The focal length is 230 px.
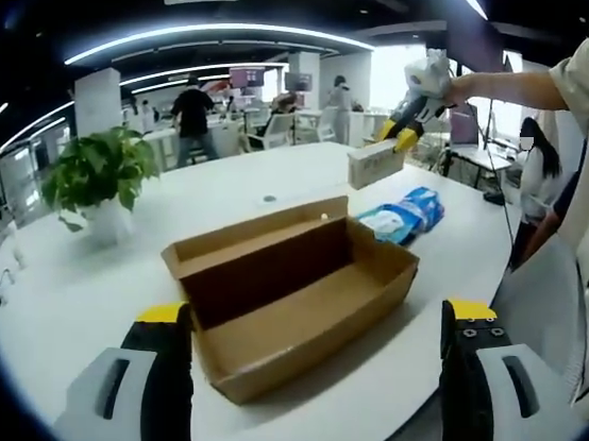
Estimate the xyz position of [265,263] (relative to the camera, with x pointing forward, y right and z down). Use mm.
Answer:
(322, -43, 62)

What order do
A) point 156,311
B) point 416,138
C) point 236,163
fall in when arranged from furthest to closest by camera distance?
point 236,163, point 416,138, point 156,311

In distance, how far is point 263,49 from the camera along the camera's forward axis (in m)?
4.91

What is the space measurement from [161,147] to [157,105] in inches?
142.81

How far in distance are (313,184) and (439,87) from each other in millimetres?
517

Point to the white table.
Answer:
(74,292)

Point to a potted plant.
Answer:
(102,171)

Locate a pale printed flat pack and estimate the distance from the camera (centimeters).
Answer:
[375,162], 34.0 centimeters

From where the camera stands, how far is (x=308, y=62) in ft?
16.87

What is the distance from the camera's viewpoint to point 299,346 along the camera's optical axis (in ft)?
0.61

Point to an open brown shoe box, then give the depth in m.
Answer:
[287, 299], 0.338 m

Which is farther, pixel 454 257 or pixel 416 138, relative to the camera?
pixel 454 257

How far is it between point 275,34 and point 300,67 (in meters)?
1.38

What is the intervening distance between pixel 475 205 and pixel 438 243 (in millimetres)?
326

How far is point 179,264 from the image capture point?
37.2 centimetres

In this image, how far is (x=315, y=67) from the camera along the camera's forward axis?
17.434ft

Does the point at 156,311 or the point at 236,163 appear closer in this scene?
the point at 156,311

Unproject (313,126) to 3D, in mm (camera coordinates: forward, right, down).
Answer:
(3581, 297, -1585)

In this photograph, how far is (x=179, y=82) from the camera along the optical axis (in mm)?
4902

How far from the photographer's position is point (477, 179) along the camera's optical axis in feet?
4.97

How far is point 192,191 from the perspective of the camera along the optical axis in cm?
73.3
